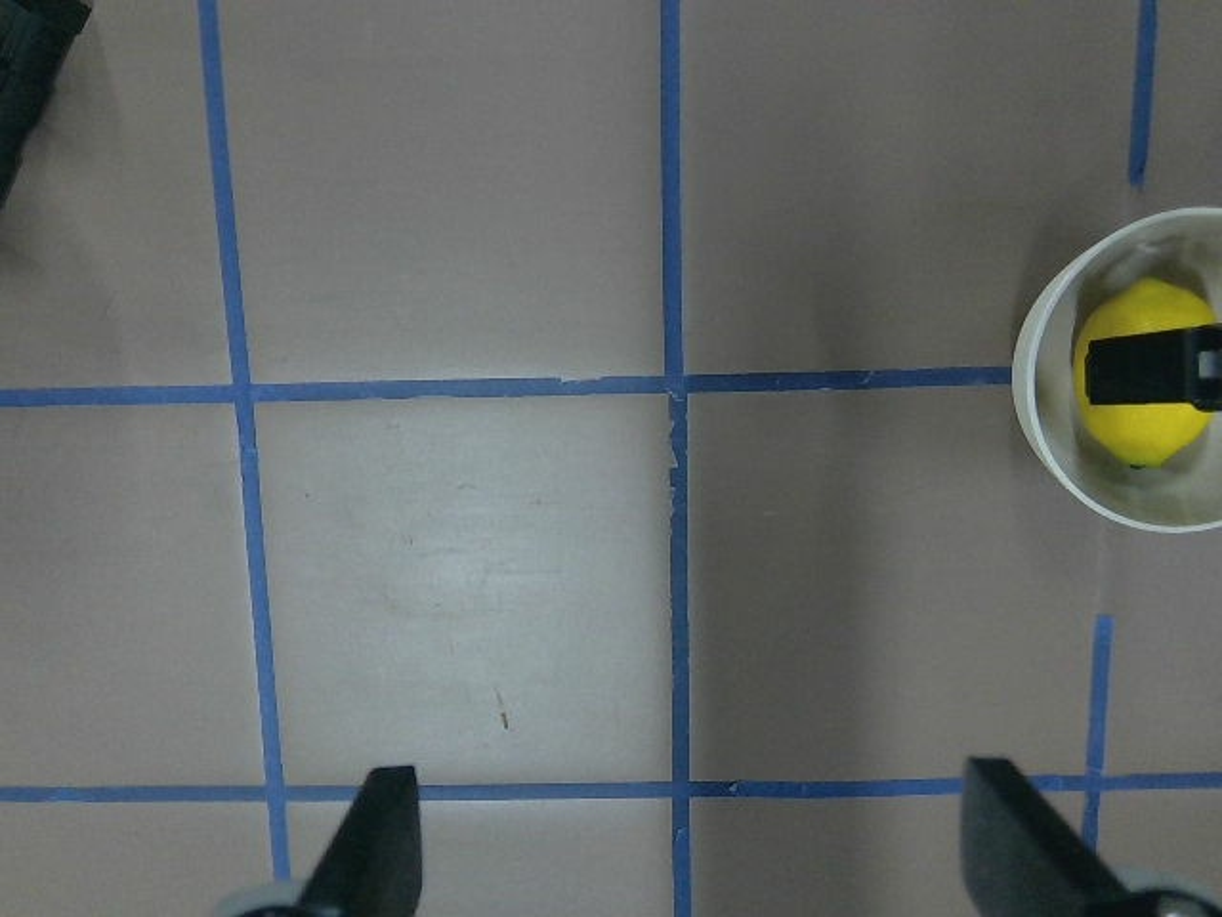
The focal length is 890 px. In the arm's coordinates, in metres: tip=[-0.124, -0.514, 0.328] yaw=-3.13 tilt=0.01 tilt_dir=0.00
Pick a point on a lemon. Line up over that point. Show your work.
Lemon: pixel (1142, 434)
Going straight down, the gripper lands at: (651, 496)
Offset right in the image ~ 0.239 m
Offset up in the image ~ 0.034 m
Image right, in the arm's axes = (cos(yaw), sin(yaw)) = (cos(-3.13), sin(-3.13)) = (-1.000, -0.012)
Image up, in the arm's axes = (-sin(yaw), cos(yaw)) = (0.012, -1.000)
Move = offset right * image right + offset up * image up = 0.239 * (-1.000, -0.012) + 0.034 * (0.012, -1.000) = (-0.239, -0.037) m
Goal = tip + move = (-0.124, -0.514) + (-0.239, -0.037) = (-0.363, -0.551) m
Distance to move = sqrt((-0.239)**2 + (-0.037)**2) = 0.242 m
Lined up already (within 0.02 m)? 0.242 >= 0.02, so no
